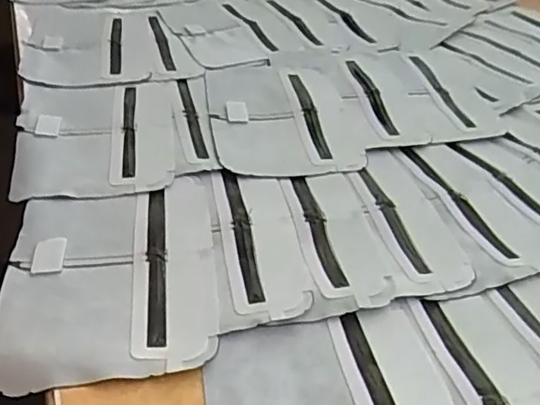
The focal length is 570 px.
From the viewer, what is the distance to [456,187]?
47.8 cm

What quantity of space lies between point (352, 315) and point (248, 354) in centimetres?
7.0

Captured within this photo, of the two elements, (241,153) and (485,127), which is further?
(485,127)

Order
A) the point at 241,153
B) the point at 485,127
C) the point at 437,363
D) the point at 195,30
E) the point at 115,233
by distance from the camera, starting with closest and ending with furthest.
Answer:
the point at 437,363 → the point at 115,233 → the point at 241,153 → the point at 485,127 → the point at 195,30

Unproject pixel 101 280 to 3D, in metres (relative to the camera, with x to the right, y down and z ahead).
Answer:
(-0.108, 0.050, 0.369)

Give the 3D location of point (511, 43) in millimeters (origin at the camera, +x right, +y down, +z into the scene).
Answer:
(299, -197, 712)

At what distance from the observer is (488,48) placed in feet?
2.34

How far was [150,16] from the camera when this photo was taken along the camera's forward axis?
0.70 meters

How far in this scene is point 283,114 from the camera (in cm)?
53.3

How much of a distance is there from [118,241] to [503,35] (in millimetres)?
588

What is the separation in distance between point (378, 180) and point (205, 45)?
0.28 meters

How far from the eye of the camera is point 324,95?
0.57 meters

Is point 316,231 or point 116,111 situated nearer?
point 316,231

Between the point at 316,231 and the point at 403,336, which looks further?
the point at 316,231

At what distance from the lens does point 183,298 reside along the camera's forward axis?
0.36 meters

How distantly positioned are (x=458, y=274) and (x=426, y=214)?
0.07 metres

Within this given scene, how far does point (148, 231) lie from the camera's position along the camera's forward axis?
1.301 ft

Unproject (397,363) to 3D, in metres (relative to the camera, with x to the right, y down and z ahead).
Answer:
(0.074, 0.094, 0.335)

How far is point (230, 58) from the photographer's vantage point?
2.025 feet

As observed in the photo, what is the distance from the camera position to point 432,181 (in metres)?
0.47

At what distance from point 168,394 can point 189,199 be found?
0.16 m

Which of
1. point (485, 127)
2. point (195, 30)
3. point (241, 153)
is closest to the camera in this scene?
point (241, 153)

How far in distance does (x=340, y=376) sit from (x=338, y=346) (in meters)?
0.02
